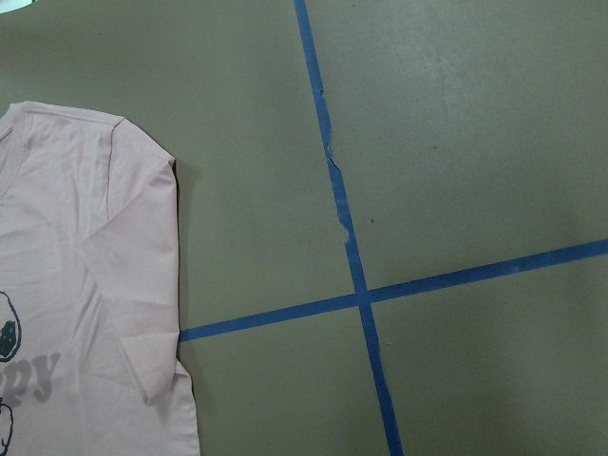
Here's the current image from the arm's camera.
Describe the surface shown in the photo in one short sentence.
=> It is a flat, plain greyish-green surface marked with crossing strips of blue tape.
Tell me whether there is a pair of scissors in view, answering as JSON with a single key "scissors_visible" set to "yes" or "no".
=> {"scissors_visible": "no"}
Would you say the spot at pixel (183, 60) or the spot at pixel (406, 56) is farther from the camera?
=> The spot at pixel (183, 60).
Based on this photo, what's the distance between the spot at pixel (183, 60) and the tape cross at (361, 294) in mm?
=> 281 mm.
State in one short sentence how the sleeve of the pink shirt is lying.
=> The sleeve is folded inward over the body of the shirt.
